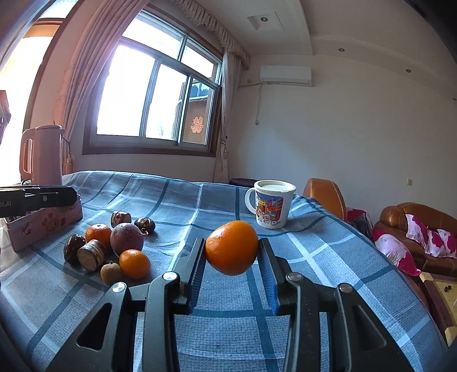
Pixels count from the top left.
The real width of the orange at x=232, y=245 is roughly 36 mm.
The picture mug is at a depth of 365 mm.
